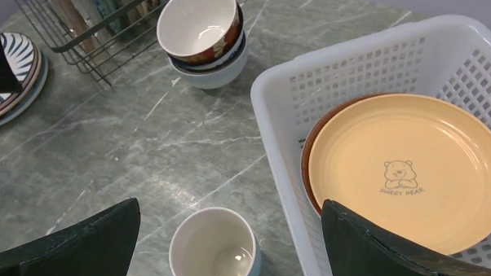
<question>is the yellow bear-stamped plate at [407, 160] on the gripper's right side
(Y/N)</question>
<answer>Y</answer>
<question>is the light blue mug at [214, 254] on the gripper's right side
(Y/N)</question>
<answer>N</answer>
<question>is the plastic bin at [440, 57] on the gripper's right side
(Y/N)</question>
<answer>Y</answer>
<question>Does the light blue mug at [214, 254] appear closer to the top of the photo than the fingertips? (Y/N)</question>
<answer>N</answer>
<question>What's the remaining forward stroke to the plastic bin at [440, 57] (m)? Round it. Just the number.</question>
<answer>0.26</answer>
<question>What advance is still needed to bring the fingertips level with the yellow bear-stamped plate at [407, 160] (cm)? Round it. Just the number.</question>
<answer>16</answer>
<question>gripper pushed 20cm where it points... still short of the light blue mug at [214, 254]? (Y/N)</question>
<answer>N</answer>
